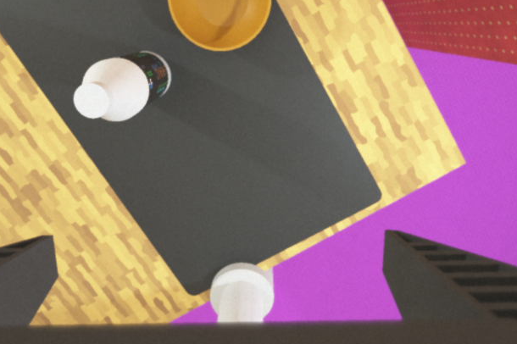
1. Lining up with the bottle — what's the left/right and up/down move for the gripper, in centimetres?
Left by 11 cm, then up by 2 cm
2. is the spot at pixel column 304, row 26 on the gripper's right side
Yes
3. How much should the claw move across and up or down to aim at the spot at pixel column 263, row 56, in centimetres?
Right by 2 cm, then up by 4 cm
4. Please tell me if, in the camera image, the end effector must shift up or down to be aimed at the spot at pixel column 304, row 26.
Up
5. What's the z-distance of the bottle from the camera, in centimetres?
About 40 cm
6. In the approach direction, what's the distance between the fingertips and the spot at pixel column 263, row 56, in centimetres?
About 44 cm
